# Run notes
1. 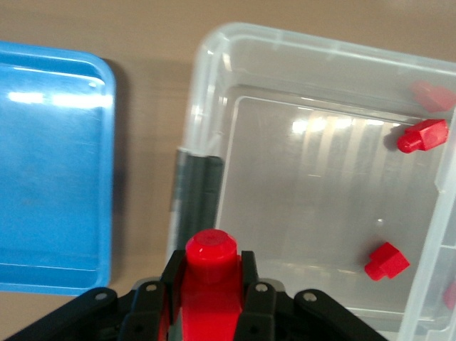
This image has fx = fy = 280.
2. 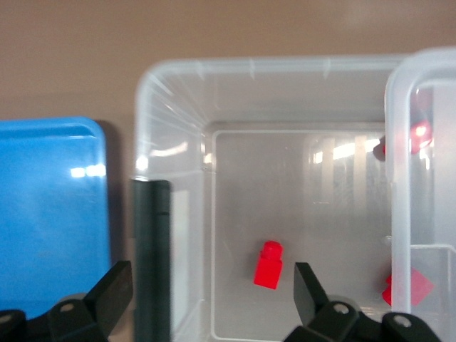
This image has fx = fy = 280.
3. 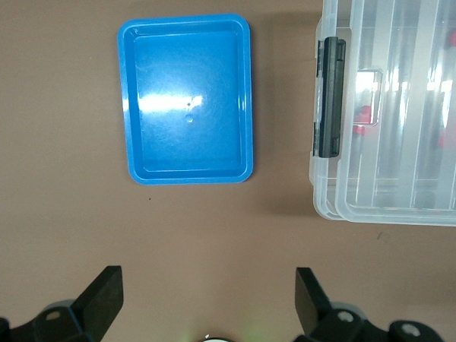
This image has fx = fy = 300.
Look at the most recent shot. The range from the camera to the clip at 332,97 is 44.4 cm.
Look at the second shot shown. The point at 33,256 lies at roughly 43.2 cm from the camera.
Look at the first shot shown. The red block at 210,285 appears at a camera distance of 13.5 cm.
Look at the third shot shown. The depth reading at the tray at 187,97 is 62.2 cm.
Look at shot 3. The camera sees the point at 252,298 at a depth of 69.0 cm.
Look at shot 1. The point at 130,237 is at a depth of 40.7 cm.
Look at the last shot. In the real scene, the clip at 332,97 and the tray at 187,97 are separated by 30.3 cm, point to point.
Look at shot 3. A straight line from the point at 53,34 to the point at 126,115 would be 23.1 cm long.
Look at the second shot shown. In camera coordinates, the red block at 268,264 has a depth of 35.9 cm.
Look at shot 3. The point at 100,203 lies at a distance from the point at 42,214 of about 14.5 cm.
